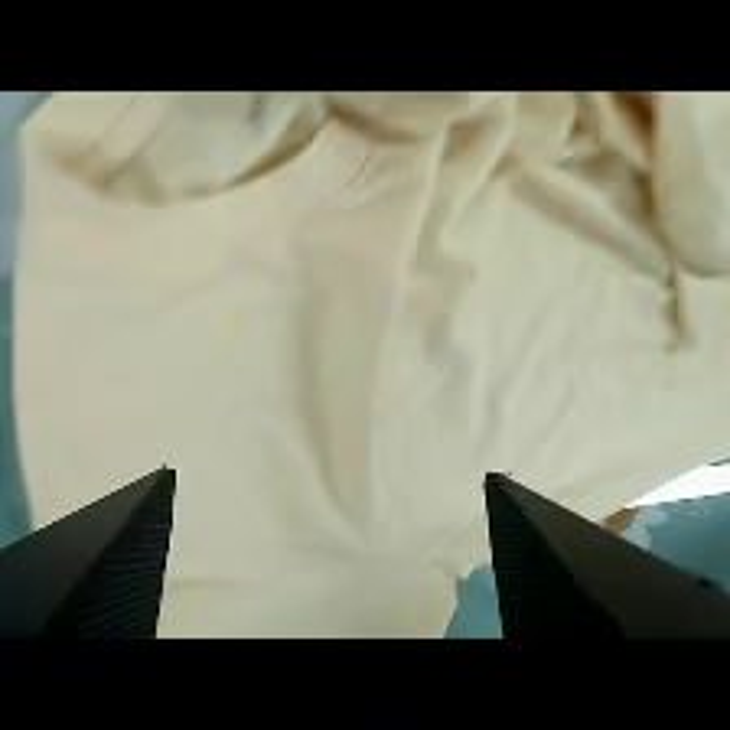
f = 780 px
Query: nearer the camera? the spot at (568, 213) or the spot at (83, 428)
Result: spot at (83, 428)
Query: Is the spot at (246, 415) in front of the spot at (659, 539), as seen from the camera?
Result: yes
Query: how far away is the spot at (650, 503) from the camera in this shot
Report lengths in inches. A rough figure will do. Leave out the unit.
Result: 22
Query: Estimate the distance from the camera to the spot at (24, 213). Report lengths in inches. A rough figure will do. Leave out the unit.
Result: 10
